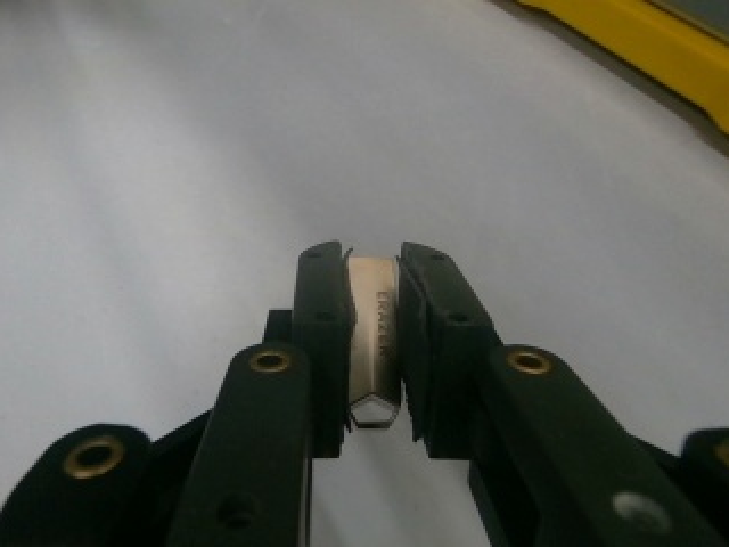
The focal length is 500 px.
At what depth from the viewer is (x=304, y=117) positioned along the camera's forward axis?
0.590 feet

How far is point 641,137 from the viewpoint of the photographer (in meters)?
0.183

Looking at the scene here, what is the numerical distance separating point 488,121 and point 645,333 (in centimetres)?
9.0

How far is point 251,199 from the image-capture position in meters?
0.158

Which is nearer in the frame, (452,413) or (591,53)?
(452,413)

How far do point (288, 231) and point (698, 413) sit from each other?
0.119 meters

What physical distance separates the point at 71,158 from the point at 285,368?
0.140 meters

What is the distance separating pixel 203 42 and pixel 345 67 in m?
0.061

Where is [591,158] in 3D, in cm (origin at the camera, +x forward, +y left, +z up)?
(17.6, -7.8, 4.0)

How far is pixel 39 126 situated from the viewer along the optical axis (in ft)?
0.556

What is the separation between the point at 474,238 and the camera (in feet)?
0.507

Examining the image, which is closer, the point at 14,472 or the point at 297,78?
the point at 14,472

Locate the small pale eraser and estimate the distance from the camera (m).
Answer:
[374, 343], 0.094 m

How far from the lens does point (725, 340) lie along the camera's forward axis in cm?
14.0

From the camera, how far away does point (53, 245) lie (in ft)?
0.470

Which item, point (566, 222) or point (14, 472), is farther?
point (566, 222)

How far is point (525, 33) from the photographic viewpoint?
216 mm

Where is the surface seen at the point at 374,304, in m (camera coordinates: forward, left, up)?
(0.101, -0.002, -0.006)
